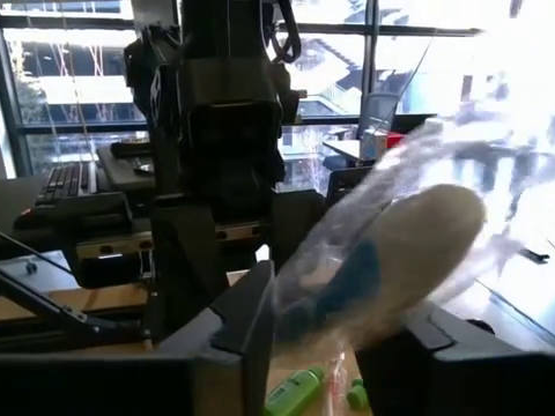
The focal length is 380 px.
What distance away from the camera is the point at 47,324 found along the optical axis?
0.57 metres

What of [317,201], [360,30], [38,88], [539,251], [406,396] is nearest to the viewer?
[406,396]

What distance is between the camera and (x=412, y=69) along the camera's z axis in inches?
144.01

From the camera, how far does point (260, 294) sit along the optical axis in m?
0.08

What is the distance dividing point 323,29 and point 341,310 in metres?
3.79

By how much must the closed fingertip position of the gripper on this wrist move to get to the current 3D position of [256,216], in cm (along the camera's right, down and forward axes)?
(-2.3, -1.3, 10.5)

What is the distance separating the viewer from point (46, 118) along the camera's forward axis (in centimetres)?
320.0

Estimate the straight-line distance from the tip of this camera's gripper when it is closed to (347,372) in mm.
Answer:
438

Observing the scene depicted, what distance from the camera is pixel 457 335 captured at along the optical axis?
63mm

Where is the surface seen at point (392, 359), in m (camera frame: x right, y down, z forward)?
(0.022, 0.029, 0.072)

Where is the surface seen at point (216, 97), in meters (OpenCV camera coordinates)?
(-0.030, -0.054, 0.183)

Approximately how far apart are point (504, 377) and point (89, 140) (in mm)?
3749

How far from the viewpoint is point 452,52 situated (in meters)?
3.69

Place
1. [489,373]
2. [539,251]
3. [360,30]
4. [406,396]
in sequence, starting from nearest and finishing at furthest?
1. [489,373]
2. [406,396]
3. [539,251]
4. [360,30]

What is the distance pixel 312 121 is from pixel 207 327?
371.2 centimetres

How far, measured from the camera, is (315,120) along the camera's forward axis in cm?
365.4

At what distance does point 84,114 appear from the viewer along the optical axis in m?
3.26

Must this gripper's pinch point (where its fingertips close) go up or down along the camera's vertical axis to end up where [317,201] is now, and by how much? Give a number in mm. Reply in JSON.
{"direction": "up", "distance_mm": 22}

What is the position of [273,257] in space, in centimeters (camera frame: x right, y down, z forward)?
(-0.2, 2.4, 18.5)

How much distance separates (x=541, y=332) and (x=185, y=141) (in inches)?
92.93

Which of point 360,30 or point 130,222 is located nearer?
point 130,222

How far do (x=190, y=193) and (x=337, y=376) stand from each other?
1.230ft

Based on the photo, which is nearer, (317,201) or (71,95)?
(317,201)

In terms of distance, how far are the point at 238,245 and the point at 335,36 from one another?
12.150ft

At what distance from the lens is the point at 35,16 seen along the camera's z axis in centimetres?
297.2

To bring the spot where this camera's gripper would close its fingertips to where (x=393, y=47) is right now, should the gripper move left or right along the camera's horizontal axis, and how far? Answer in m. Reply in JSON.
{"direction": "right", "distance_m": 1.116}

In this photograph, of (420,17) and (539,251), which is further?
(420,17)
